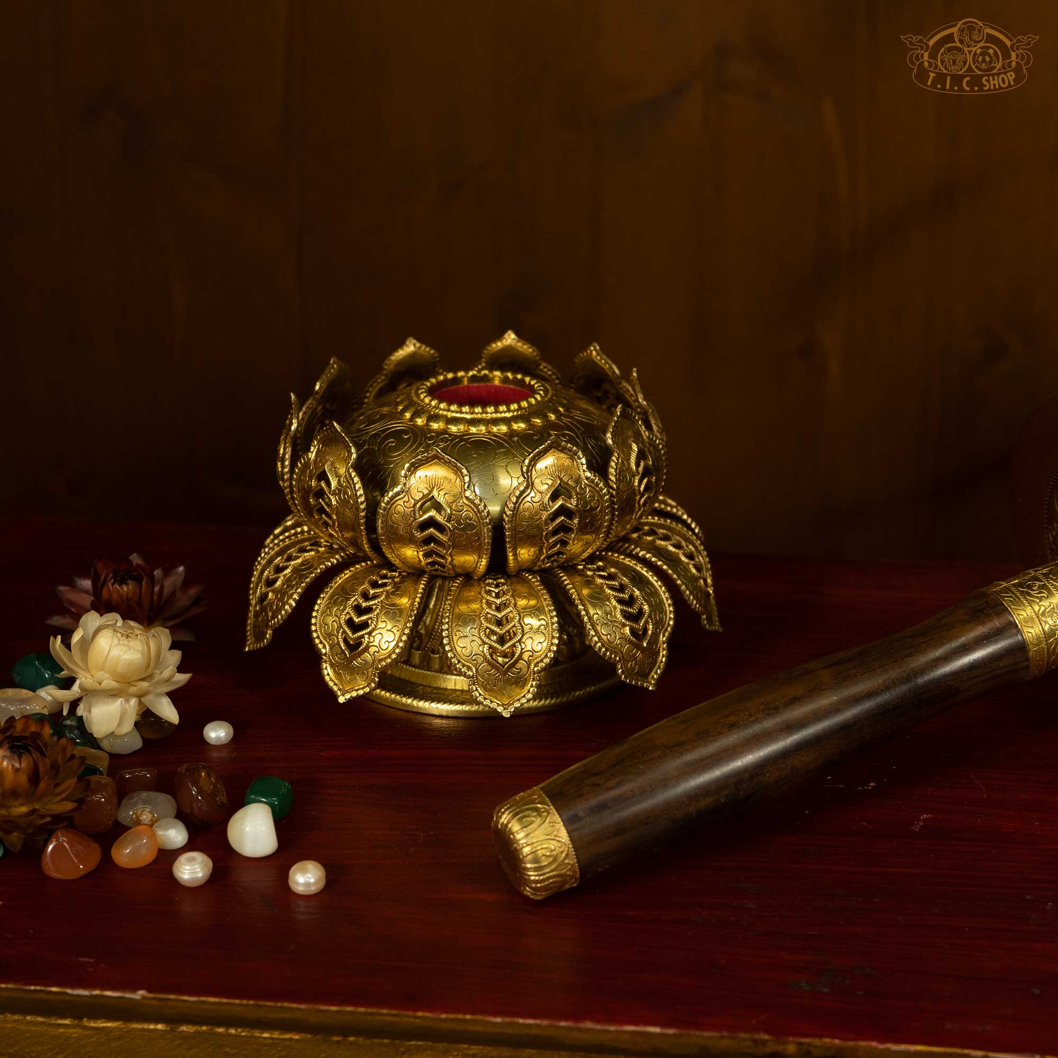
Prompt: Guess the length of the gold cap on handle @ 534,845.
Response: 0.9 in

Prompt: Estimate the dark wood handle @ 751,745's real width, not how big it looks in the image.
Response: 1.0 in

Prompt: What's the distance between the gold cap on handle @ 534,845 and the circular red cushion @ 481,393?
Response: 5.6 in

